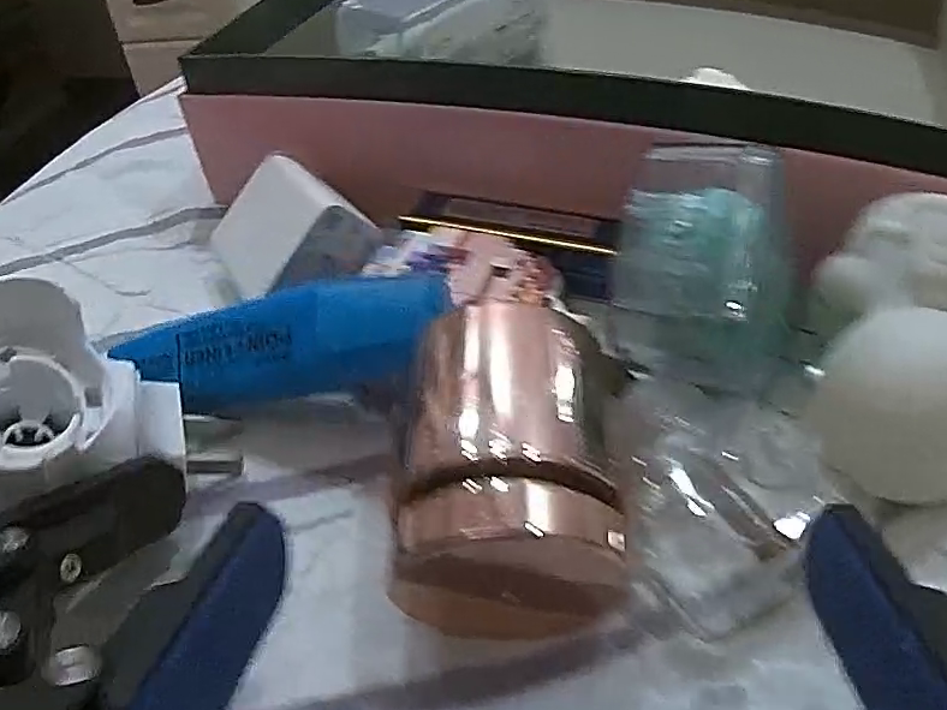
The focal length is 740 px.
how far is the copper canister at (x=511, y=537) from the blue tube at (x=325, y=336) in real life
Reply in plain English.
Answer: That's roughly 7.1 cm.
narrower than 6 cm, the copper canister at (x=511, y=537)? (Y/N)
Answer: Y
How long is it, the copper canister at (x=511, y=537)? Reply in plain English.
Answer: I'd put the copper canister at (x=511, y=537) at 6.7 cm.
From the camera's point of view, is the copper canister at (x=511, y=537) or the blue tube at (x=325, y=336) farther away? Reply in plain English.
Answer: Farther: the blue tube
